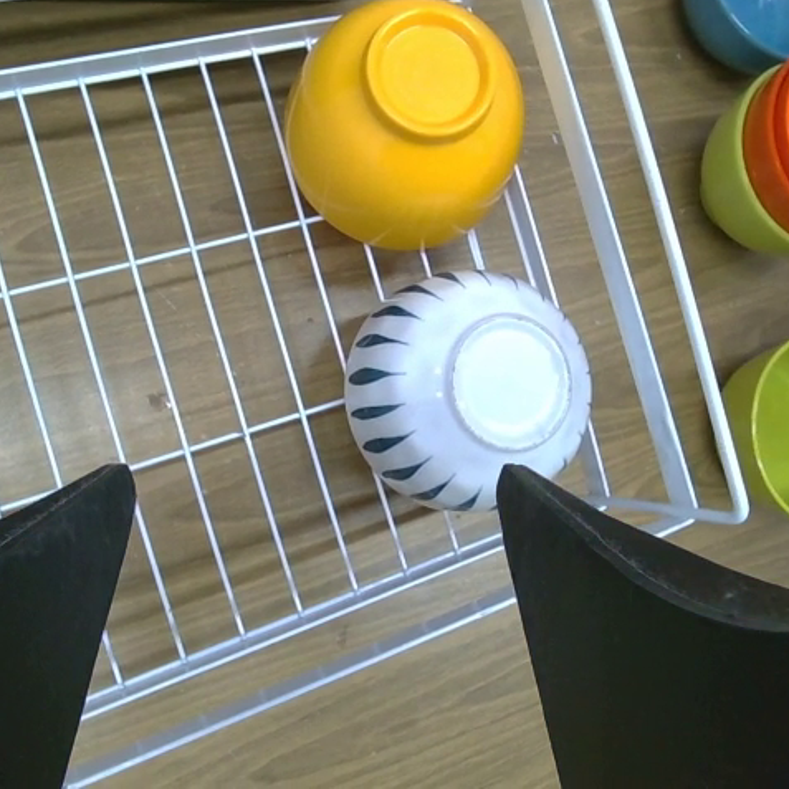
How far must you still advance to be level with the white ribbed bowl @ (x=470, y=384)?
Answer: 3.5 inches
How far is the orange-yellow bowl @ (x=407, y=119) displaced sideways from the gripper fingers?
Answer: Right 1.3 inches
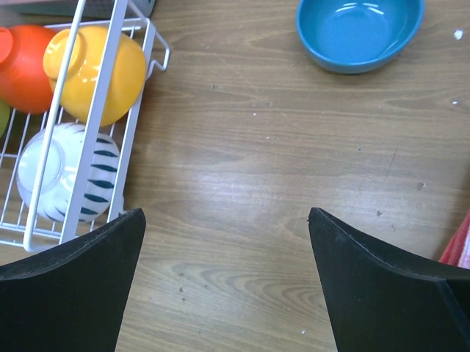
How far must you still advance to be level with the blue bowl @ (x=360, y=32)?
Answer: 9.4 inches
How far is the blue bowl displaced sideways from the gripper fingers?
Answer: Right 5.6 inches
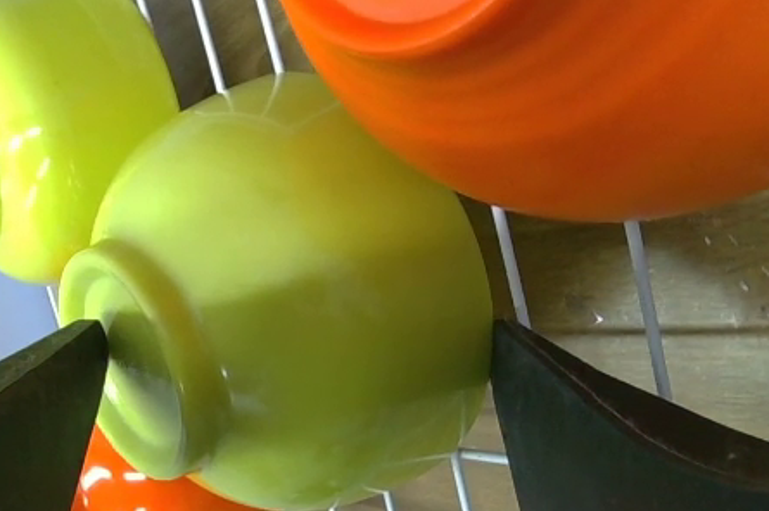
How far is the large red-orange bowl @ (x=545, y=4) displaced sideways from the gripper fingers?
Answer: Right 1.1 inches
